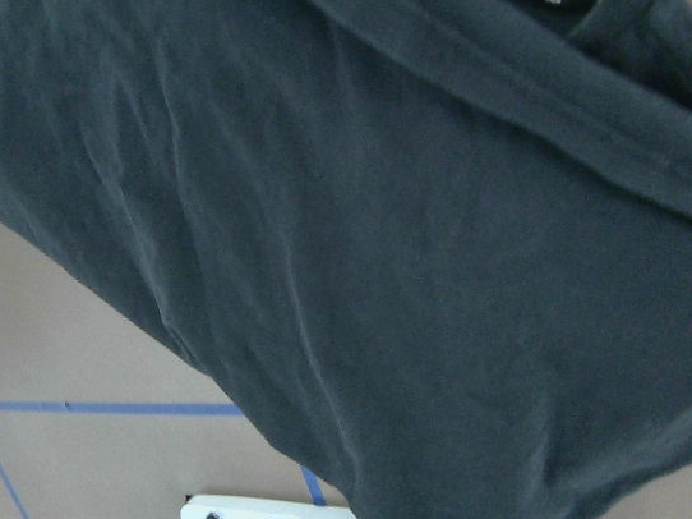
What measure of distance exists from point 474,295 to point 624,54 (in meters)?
0.13

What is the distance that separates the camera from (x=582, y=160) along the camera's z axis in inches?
10.31

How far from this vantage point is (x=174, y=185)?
36.0 centimetres

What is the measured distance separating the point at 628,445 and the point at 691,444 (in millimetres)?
28

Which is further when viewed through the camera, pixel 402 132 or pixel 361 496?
pixel 361 496

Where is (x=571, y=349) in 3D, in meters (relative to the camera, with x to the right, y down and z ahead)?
(0.114, 0.046, 0.304)

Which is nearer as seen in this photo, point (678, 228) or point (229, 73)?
point (678, 228)

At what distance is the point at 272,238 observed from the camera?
1.139 ft

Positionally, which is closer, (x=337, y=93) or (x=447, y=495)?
(x=337, y=93)

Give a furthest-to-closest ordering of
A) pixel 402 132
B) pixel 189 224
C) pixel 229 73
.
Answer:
pixel 189 224 > pixel 229 73 > pixel 402 132

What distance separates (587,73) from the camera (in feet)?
0.79

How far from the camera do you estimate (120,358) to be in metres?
0.46

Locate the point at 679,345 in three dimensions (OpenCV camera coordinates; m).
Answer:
(0.157, 0.041, 0.283)

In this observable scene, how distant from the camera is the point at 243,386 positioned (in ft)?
1.29

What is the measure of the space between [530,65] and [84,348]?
39.8 cm

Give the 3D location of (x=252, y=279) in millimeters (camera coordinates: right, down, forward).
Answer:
(-58, 12, 364)

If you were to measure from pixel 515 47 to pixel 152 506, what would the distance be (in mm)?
477

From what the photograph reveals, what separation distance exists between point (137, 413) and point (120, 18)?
0.30 metres

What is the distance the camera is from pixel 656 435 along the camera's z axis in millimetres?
302

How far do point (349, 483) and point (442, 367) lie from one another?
0.12m

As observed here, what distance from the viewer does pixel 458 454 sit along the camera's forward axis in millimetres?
353

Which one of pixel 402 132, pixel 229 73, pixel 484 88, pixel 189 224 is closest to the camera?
pixel 484 88

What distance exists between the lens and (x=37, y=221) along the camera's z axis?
1.360 ft
